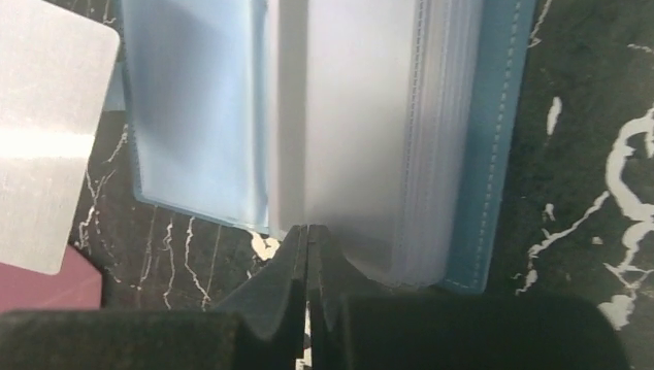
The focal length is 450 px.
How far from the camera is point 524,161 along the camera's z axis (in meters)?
0.13

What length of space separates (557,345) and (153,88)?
17.7cm

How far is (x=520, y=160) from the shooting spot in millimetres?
132

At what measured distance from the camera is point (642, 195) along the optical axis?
0.394 ft

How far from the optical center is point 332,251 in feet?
0.38

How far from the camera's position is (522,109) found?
0.418 ft

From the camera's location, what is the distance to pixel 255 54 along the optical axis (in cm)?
14.9

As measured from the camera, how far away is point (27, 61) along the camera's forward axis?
115 mm

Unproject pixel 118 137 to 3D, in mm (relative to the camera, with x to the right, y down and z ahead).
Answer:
(-103, -23, 215)

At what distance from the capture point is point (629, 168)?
12.0cm

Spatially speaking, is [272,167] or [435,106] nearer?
[435,106]

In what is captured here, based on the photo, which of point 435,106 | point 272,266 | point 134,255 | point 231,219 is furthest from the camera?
point 134,255

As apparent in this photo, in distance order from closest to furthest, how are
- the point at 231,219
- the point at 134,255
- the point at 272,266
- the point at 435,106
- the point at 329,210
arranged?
1. the point at 272,266
2. the point at 435,106
3. the point at 329,210
4. the point at 231,219
5. the point at 134,255

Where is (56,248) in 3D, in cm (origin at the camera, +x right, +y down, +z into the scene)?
(-8.6, 2.0, 13.8)

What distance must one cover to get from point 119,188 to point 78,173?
10.3cm

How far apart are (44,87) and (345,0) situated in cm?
8.6

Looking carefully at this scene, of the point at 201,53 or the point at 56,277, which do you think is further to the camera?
the point at 56,277

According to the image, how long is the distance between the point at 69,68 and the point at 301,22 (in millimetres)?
66

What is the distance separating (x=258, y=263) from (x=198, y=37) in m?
0.10

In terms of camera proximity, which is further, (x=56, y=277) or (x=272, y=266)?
(x=56, y=277)

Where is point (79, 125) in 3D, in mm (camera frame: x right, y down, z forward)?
(-70, -17, 124)

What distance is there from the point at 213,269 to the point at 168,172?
0.05 metres

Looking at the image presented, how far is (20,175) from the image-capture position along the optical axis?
127mm
